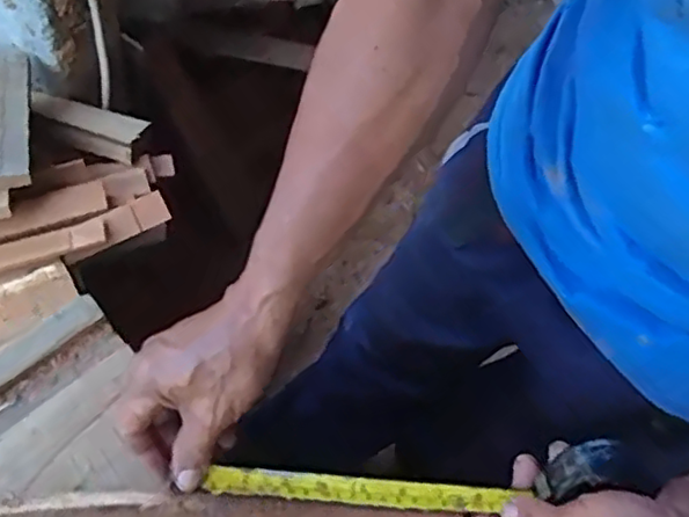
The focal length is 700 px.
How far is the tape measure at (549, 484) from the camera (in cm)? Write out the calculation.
Opposite edges: (207, 492), (628, 463)
Real span: about 27.0 cm
Span in the image = sqrt((628 - 207)^2 + (492 - 463)^2) = 422 px
Distance = focal length * real span / span in the image = 700 * 27.0 / 422 = 44.8 cm
